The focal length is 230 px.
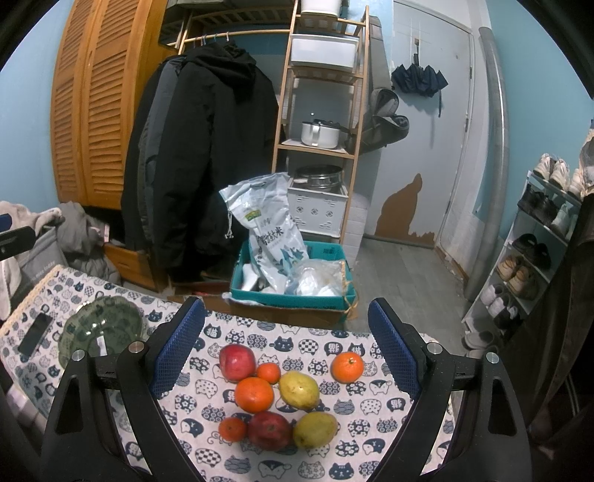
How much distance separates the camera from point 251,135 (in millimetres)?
743

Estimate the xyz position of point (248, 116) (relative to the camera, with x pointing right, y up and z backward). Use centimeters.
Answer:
(-14.2, 45.0, -73.9)

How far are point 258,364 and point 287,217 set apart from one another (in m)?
0.474

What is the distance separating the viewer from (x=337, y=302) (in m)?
0.614

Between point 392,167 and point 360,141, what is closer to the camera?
point 360,141

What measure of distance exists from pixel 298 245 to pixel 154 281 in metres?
0.705

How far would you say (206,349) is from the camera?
40.8 centimetres

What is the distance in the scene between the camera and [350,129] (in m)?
0.836

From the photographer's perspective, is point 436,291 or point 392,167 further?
point 392,167

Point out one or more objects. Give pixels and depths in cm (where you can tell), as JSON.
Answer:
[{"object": "plate", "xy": [102, 330], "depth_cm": 38.6}, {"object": "wooden shelf", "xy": [317, 149], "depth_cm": 76.5}, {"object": "shoe rack", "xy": [535, 245]}, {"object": "dark phone", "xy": [35, 334]}]

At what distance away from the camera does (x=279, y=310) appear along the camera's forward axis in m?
0.627

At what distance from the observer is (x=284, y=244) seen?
0.730m

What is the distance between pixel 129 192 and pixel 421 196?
1808mm

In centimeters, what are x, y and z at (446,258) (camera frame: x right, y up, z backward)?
(127.3, -15.2, -150.9)

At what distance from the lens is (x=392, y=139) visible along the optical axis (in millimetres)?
742

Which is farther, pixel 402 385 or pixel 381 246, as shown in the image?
pixel 381 246

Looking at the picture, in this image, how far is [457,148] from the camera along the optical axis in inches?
50.44

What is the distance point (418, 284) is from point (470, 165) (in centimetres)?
99.5
